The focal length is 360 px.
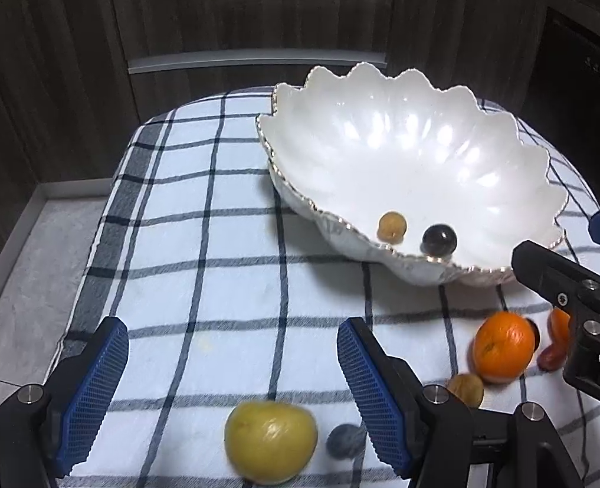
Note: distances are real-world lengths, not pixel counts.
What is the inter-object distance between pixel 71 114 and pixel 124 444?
2.748 feet

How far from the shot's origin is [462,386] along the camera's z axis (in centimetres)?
19.3

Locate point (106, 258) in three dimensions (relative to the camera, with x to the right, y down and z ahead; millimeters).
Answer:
(-145, 12, 247)

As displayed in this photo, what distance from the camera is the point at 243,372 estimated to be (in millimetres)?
210

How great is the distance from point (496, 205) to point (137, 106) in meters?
0.760

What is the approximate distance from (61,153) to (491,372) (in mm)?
1021

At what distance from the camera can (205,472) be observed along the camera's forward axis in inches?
6.53

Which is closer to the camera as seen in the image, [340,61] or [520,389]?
[520,389]

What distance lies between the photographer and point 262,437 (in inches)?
5.84

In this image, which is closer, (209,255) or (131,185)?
(209,255)

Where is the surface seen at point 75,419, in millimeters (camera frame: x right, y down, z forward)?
(-46, 39, 60)

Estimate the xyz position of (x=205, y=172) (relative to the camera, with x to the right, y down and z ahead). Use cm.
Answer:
(-8.7, -6.7, 32.5)

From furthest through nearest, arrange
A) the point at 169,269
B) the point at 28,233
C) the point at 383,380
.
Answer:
the point at 28,233 → the point at 169,269 → the point at 383,380

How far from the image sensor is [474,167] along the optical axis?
13.78 inches

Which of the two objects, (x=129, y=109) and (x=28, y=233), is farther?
(x=28, y=233)

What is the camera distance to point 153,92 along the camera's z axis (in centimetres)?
71.6

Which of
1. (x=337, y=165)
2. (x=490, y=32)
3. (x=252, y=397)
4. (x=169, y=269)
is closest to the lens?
(x=252, y=397)

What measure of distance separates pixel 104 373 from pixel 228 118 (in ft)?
1.176

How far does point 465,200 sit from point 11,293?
996 mm

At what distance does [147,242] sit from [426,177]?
26.5cm

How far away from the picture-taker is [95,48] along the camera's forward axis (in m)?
0.607

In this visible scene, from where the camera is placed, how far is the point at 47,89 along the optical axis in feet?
2.142

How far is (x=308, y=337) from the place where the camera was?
0.230 metres
